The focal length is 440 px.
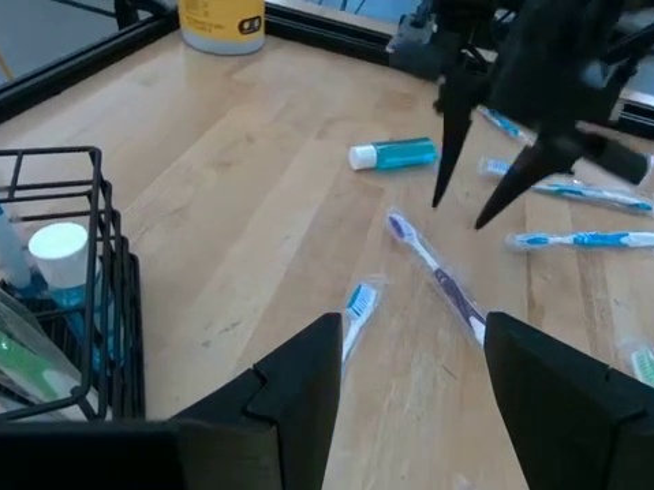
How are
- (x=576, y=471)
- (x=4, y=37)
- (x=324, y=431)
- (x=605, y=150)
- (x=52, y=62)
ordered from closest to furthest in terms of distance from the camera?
(x=576, y=471) < (x=324, y=431) < (x=605, y=150) < (x=52, y=62) < (x=4, y=37)

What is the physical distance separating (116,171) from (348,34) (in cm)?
41.2

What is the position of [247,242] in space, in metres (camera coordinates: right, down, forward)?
(-0.061, -0.002, 0.355)

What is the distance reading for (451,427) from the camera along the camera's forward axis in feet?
0.850

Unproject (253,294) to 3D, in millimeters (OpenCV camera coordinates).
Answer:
(-51, 35, 319)

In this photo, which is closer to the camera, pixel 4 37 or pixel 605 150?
pixel 605 150

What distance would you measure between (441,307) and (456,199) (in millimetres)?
139

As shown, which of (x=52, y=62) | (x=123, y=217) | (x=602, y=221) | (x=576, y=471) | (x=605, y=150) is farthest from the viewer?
(x=52, y=62)

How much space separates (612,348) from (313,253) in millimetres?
240

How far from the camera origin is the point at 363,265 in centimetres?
34.9

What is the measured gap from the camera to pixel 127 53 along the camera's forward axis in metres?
0.555

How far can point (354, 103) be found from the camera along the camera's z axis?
0.538m

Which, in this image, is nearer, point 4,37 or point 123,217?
point 123,217

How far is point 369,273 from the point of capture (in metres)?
0.343

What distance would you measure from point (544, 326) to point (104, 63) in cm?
53.4

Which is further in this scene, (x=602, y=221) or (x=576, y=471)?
(x=602, y=221)

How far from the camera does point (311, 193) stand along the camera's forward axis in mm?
406

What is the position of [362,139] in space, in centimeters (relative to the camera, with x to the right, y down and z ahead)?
(4.0, -11.4, 48.1)

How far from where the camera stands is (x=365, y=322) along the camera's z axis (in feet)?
1.013

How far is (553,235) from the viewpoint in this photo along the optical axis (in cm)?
39.2

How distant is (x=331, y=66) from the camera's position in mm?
606

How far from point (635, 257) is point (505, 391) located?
0.392 m

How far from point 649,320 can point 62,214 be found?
17.89 inches
